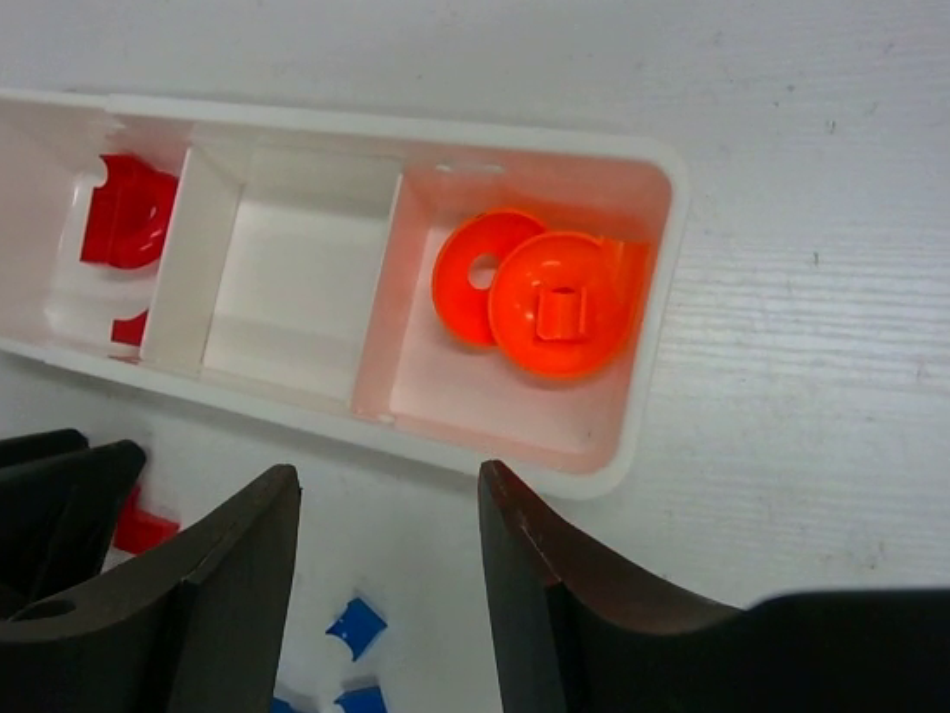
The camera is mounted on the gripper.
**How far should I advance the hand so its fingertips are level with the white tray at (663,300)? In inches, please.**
Approx. 2.0in.

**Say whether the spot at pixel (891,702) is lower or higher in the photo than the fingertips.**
Lower.

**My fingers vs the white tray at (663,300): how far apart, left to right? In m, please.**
Right by 0.071m.

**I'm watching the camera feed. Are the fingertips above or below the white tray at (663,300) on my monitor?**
Below.

